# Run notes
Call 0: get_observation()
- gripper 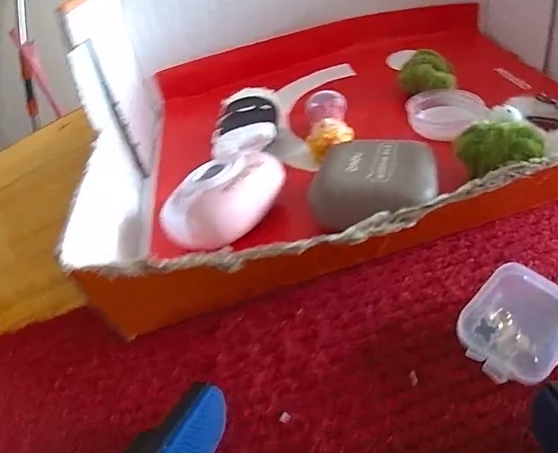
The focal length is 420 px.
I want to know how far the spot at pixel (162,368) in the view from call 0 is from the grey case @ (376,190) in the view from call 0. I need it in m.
0.100 m
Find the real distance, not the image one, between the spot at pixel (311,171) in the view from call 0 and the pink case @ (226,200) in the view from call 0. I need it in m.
0.058 m
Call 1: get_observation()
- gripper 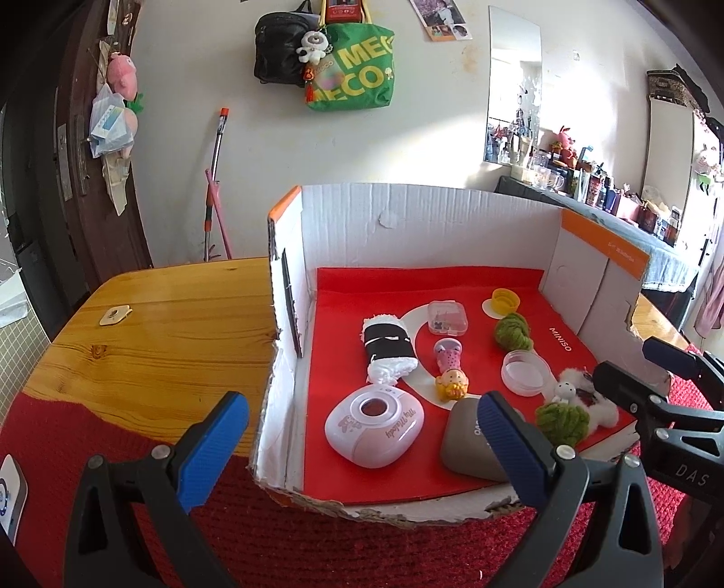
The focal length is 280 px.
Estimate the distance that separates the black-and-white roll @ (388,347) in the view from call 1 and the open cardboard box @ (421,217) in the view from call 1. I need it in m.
0.131 m
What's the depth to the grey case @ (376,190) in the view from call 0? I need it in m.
0.145 m
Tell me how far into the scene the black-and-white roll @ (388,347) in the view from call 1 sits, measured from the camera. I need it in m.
0.185 m
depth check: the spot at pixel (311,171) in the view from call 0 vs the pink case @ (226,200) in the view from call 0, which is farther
The spot at pixel (311,171) in the view from call 0
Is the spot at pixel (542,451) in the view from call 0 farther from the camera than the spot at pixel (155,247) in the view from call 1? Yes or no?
No
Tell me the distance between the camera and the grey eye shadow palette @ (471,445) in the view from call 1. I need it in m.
0.121 m
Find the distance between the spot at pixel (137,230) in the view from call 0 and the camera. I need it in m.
0.200 m
